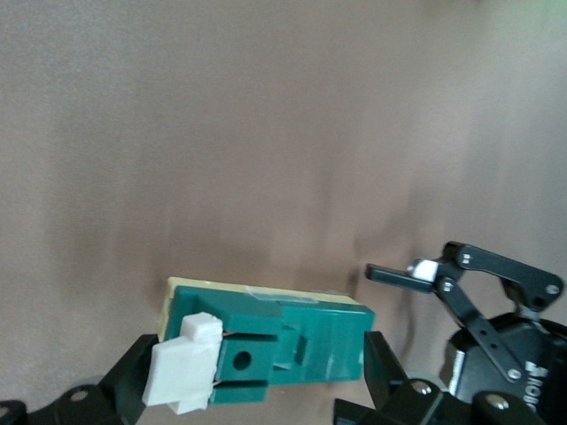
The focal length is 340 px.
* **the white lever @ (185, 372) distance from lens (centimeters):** 13.0
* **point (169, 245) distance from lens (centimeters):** 17.7
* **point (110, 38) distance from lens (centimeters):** 15.5
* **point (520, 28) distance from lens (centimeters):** 28.5
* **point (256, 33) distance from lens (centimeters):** 18.5
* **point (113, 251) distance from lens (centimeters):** 16.5
